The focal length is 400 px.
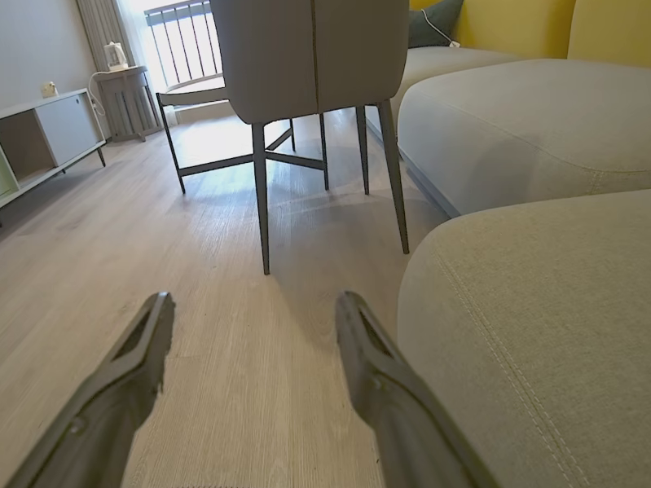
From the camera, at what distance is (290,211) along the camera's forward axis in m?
1.476

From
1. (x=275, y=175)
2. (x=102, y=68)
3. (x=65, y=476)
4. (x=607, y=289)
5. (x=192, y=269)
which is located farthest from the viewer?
(x=102, y=68)

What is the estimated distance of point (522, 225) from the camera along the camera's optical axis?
479mm

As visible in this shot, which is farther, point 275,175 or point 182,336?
point 275,175

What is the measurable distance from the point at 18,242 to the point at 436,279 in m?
1.847

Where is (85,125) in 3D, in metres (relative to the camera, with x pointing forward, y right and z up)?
(2.349, -1.528, 0.769)

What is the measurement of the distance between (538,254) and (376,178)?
1.261m

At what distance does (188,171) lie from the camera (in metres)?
1.778

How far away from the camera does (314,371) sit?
79.3 cm

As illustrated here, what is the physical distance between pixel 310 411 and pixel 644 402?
0.524 meters

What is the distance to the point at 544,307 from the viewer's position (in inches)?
14.17

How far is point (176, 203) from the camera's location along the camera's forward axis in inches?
68.49

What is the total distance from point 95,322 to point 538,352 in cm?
103.9

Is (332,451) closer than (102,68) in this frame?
Yes

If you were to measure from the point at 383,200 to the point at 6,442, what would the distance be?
125.0cm

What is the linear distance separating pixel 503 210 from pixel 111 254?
1290 millimetres

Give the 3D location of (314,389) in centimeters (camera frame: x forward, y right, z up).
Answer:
(75.5, -2.1, -26.7)

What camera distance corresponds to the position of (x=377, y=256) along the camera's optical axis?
3.742 ft

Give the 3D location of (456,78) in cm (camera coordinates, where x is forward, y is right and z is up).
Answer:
(137.3, 41.2, 53.1)

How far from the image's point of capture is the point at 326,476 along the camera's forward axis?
608 millimetres

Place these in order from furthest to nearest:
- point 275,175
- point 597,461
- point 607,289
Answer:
point 275,175
point 607,289
point 597,461

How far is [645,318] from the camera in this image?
32.3cm

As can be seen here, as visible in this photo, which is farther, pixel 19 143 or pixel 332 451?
pixel 19 143
